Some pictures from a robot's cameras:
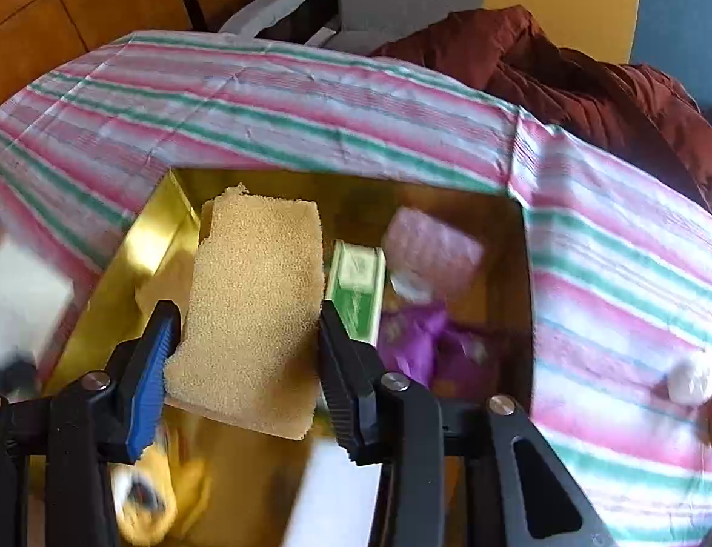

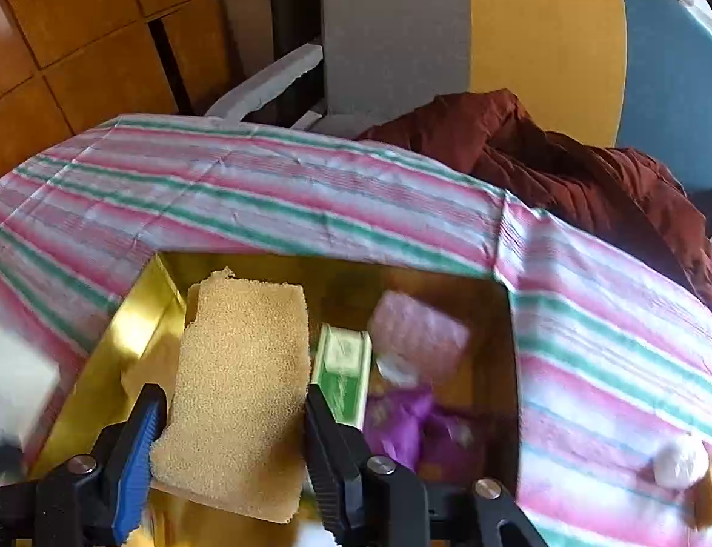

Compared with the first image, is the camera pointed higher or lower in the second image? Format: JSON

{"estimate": "higher"}

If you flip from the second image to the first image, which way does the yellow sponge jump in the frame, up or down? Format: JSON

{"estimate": "up"}

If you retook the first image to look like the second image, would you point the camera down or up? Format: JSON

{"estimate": "up"}

